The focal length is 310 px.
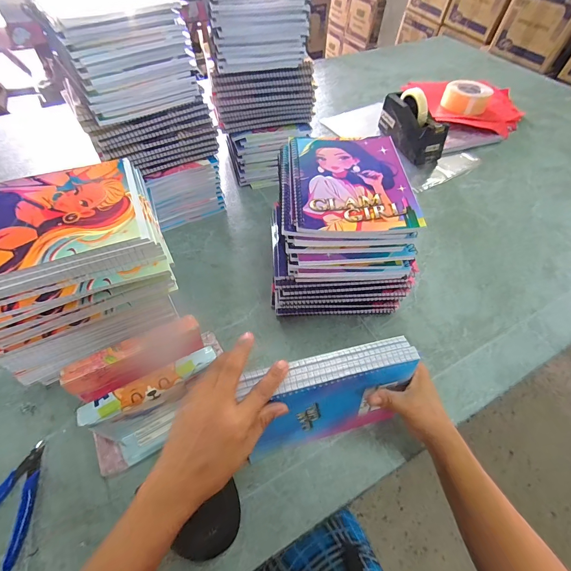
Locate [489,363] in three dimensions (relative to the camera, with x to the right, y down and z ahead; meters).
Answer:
(0.318, 0.122, 0.484)

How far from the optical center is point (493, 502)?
0.322m

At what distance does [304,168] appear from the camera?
1.381 feet

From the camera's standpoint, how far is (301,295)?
464 millimetres

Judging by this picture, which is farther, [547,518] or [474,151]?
[547,518]

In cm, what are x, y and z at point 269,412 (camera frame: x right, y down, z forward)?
(-1.6, 12.1, 29.4)

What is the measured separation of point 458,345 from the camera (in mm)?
496

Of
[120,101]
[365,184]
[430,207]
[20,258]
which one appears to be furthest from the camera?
[430,207]

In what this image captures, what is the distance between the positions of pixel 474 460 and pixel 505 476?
1.251 metres

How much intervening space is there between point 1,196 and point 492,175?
0.962m

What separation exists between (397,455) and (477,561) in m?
0.120

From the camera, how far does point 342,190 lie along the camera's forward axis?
394mm

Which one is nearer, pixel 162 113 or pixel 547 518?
pixel 162 113

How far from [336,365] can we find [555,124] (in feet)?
3.661

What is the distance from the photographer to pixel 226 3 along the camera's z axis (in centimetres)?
49.0

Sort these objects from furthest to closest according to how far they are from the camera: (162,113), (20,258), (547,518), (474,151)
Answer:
(547,518), (474,151), (162,113), (20,258)

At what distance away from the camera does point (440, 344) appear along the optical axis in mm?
498

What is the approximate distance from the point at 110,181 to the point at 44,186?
7.3 centimetres

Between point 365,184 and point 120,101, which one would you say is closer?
point 365,184

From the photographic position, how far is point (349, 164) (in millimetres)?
432

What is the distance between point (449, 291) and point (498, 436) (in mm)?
1099

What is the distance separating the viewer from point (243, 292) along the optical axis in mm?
554

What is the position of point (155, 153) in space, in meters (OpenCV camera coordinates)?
(-0.229, -0.233, 0.547)
